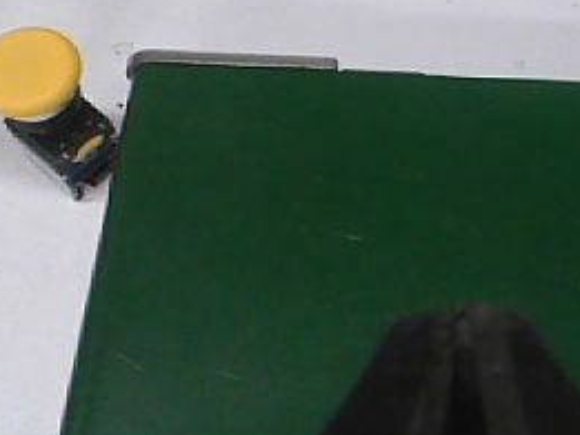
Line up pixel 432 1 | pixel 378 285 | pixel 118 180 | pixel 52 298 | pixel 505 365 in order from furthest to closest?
pixel 432 1 > pixel 52 298 > pixel 118 180 > pixel 378 285 > pixel 505 365

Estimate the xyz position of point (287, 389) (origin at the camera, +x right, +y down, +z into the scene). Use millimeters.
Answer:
(0, 56, 364)

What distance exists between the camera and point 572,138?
1.278 ft

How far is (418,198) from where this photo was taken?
387 millimetres

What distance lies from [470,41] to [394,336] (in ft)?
1.291

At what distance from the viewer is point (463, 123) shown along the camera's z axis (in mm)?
397

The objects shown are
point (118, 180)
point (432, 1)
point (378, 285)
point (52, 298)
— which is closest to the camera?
point (378, 285)

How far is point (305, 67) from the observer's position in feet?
1.351

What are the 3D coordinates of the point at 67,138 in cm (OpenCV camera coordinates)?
(-8.5, -3.1, 44.2)

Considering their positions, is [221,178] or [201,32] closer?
[221,178]

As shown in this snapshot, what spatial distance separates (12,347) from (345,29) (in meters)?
0.194

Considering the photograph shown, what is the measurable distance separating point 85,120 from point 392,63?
5.37 inches

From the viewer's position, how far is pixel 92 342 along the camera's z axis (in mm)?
379

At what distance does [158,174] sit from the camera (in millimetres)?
401

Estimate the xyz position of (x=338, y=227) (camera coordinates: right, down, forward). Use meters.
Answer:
(0.017, 0.004, 0.386)

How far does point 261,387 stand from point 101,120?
0.462 ft

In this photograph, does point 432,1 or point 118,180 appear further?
point 432,1

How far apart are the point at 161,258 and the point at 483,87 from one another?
132mm

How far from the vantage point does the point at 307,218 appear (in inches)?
15.27

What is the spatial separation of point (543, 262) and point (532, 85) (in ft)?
0.234

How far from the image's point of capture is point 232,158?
1.313 ft

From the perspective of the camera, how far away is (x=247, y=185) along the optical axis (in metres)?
0.396

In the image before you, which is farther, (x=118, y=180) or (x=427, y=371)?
(x=118, y=180)
